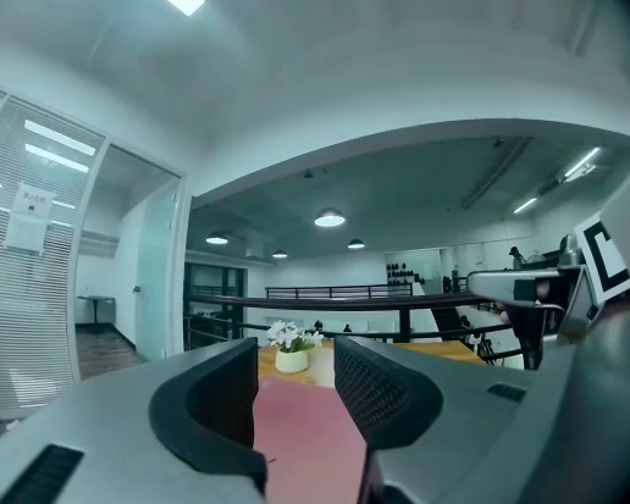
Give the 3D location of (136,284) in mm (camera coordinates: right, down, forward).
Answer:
(-2442, 474, 1854)

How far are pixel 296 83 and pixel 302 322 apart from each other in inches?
237.17

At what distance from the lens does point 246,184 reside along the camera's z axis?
181.7 centimetres

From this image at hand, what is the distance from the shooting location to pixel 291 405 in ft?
1.383

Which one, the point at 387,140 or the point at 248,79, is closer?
the point at 387,140

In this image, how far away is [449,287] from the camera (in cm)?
551.0

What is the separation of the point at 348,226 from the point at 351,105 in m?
4.833

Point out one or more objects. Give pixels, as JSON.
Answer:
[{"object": "mat", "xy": [307, 450]}]

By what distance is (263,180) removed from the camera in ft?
5.784

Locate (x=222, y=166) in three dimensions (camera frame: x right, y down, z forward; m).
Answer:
(-1.051, -0.997, 1.856)

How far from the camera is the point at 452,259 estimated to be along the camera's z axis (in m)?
5.696

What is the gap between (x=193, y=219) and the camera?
409.9cm

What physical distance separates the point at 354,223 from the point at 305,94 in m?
4.669

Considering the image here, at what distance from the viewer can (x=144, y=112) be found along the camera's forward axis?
122.4 cm

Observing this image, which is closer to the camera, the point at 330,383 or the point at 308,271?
the point at 330,383

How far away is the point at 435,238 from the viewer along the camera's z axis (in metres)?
5.388

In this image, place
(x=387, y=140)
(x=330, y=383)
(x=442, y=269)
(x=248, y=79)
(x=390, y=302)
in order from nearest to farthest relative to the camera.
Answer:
(x=330, y=383) → (x=390, y=302) → (x=387, y=140) → (x=248, y=79) → (x=442, y=269)

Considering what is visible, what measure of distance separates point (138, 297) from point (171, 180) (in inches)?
63.88
